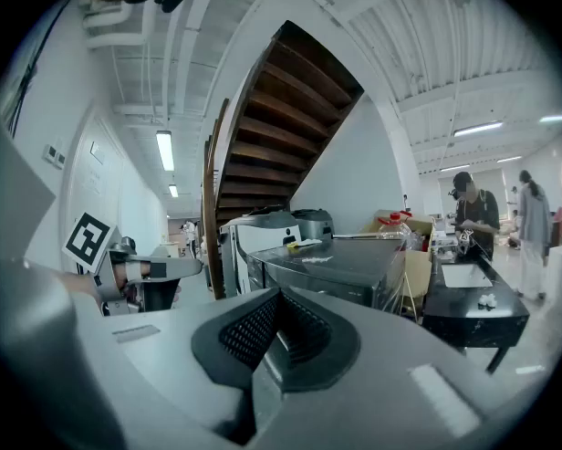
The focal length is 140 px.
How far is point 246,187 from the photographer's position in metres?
1.78

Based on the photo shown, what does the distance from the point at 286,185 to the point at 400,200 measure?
61.95 inches

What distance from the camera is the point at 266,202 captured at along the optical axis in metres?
2.19

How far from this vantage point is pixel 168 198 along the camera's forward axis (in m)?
3.60

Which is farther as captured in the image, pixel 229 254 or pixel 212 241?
pixel 212 241

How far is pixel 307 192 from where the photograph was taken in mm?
1973

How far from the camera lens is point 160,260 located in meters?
0.13

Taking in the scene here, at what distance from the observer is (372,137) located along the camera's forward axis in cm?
120.4

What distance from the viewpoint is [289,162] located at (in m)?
1.70

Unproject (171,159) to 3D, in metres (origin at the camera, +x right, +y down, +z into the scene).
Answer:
(-1.864, -1.107, 1.843)

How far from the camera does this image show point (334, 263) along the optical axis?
0.38 meters

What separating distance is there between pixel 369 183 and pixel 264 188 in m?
1.36

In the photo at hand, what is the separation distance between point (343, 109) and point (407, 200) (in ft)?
4.33

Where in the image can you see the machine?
(329, 266)

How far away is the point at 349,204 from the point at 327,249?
3.814ft

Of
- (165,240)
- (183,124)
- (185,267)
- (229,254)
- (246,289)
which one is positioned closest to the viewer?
(185,267)

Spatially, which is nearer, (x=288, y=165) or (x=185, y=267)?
(x=185, y=267)

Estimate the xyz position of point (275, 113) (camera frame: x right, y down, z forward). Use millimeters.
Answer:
(-49, -1056, 1098)
